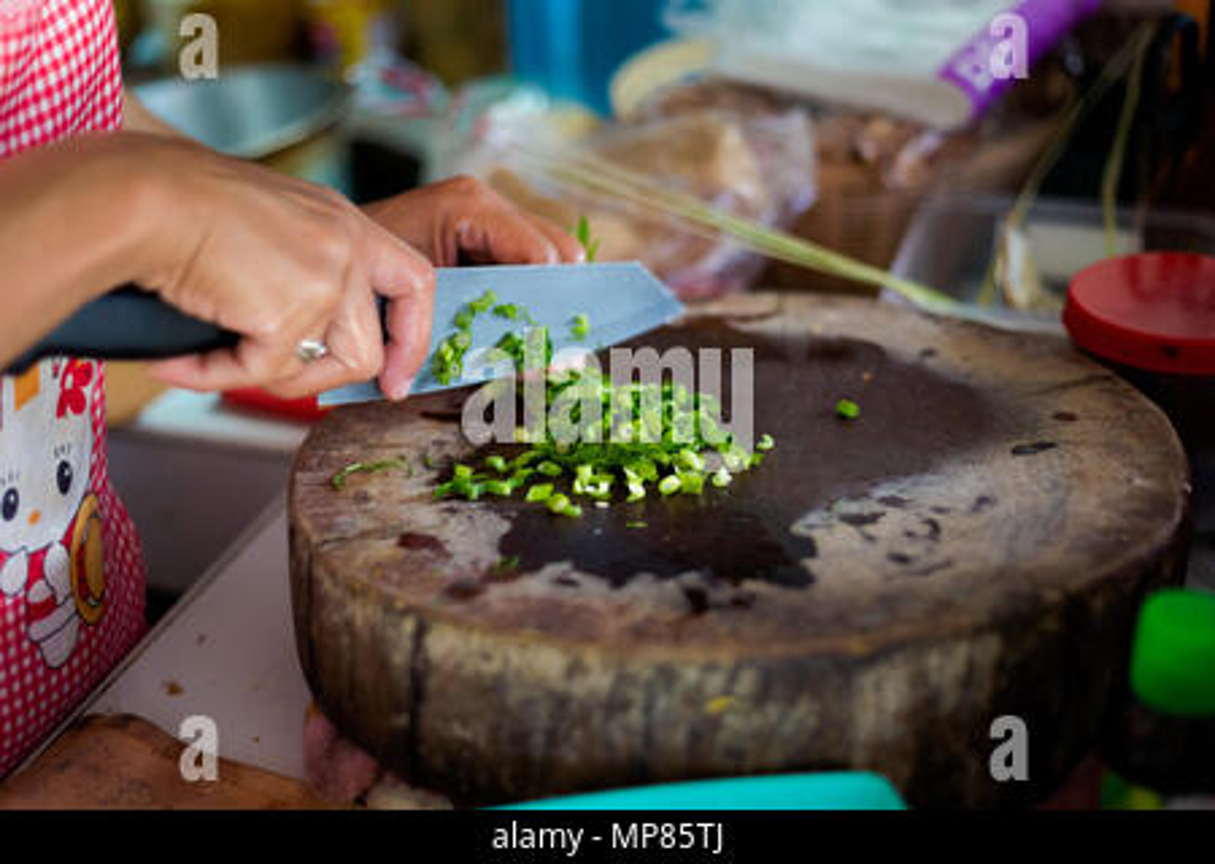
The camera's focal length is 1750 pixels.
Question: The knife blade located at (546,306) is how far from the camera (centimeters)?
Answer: 81.3

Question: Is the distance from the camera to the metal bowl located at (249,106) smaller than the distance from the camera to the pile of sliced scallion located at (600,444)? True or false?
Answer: False

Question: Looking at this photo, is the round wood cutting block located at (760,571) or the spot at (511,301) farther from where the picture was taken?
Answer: spot at (511,301)

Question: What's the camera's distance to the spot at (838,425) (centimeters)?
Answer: 78.4

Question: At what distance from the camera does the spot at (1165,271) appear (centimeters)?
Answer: 81.7

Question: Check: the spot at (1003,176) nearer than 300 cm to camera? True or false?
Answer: True

